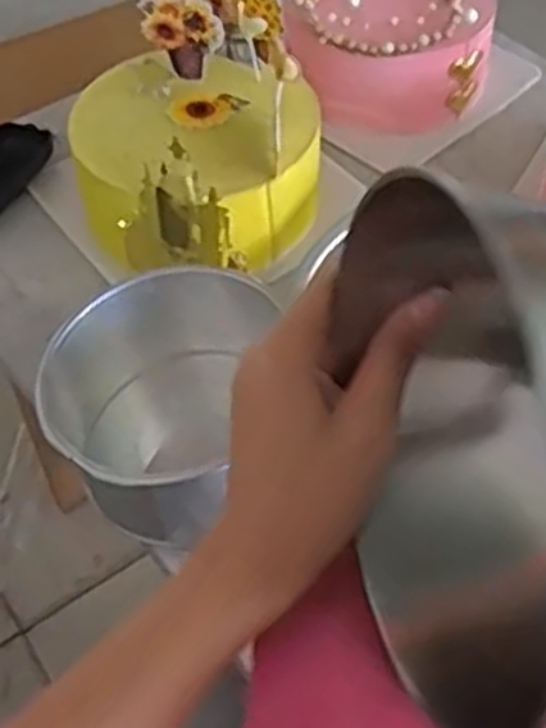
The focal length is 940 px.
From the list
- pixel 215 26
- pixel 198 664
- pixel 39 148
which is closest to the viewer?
pixel 198 664

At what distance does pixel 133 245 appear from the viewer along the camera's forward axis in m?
0.66

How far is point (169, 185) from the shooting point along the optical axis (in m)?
0.61

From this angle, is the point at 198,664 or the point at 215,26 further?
the point at 215,26

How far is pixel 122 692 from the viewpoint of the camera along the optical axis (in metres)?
0.34

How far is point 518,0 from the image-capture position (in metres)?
1.26

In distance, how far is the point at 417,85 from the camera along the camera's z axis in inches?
29.64

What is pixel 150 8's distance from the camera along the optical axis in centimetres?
66.3

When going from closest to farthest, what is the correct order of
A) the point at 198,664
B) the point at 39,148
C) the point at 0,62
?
the point at 198,664 → the point at 39,148 → the point at 0,62

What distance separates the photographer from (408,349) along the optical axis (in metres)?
0.34

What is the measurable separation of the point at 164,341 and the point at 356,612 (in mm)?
329

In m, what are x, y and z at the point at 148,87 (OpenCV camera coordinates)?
(-0.092, -0.203, 0.682)

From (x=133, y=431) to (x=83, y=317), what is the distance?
8.6 centimetres

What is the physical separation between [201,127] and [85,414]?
0.22 metres

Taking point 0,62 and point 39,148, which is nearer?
point 39,148

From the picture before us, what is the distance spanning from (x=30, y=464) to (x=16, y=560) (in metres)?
0.11

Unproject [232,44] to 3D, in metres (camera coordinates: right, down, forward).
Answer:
(-0.031, -0.240, 0.693)

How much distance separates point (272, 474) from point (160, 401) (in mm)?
301

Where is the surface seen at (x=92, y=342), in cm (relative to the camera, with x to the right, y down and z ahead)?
(-10.8, -1.4, 57.7)

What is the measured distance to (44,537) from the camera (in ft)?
3.64

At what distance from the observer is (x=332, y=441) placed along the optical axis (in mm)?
322

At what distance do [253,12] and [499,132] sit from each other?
253 millimetres
